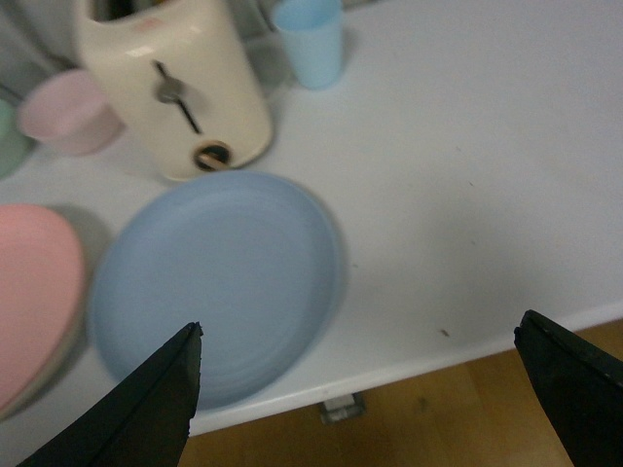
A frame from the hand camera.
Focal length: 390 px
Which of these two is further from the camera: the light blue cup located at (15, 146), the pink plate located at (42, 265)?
the light blue cup

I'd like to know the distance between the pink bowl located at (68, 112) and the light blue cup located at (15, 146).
7.8 cm

